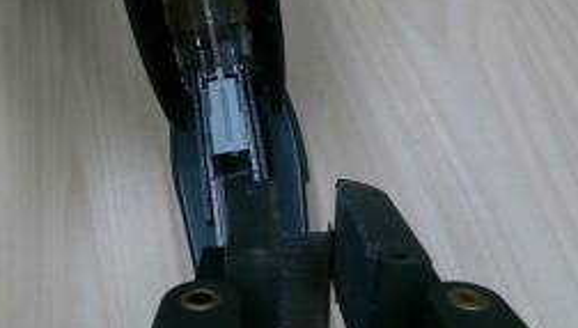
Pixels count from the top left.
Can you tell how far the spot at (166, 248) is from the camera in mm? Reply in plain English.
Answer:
It's roughly 196 millimetres from the lens.
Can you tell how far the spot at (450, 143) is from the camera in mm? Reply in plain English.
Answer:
It's roughly 211 millimetres from the lens.
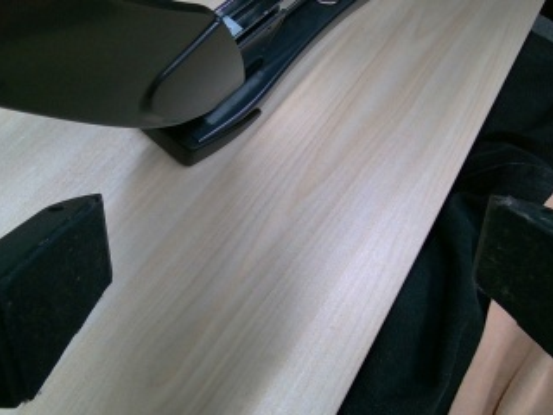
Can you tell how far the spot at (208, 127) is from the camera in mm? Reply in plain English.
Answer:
It's roughly 180 millimetres from the lens.
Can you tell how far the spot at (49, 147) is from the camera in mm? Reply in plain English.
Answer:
It's roughly 171 millimetres from the lens.
